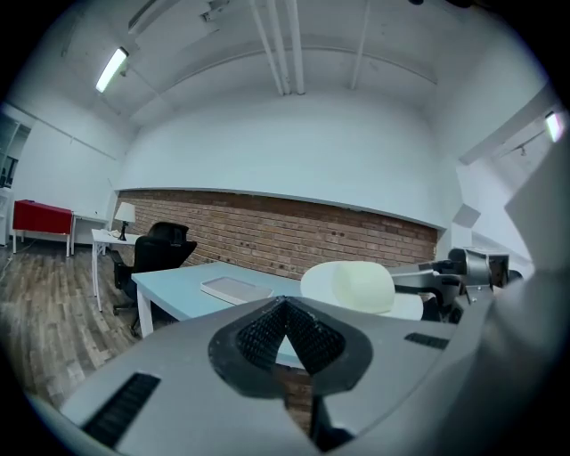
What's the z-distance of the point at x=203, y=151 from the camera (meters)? Approximately 1.302 m.
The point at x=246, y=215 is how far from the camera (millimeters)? Around 1262 mm.
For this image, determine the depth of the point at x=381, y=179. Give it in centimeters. Estimated at 98.3 cm.
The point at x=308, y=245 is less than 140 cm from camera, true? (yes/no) Yes
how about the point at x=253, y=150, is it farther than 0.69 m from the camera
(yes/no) Yes
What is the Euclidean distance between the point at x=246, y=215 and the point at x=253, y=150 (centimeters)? I'd say 65.7 cm.
